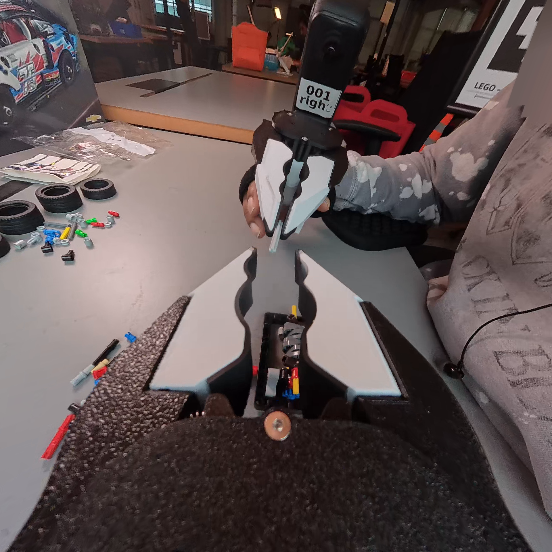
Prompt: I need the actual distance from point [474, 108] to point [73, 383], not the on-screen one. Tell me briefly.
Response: I'd say 0.896 meters.

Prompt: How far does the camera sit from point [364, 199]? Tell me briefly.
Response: About 0.349 meters.

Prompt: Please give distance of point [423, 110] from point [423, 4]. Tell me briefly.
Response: Best guess: 5.878 meters.

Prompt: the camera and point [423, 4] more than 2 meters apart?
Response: Yes

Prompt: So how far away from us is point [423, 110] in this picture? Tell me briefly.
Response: Its depth is about 0.911 meters.

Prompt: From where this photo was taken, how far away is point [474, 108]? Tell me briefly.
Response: Its depth is about 0.568 meters.

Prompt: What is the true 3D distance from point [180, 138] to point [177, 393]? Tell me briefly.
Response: It's about 0.667 meters.

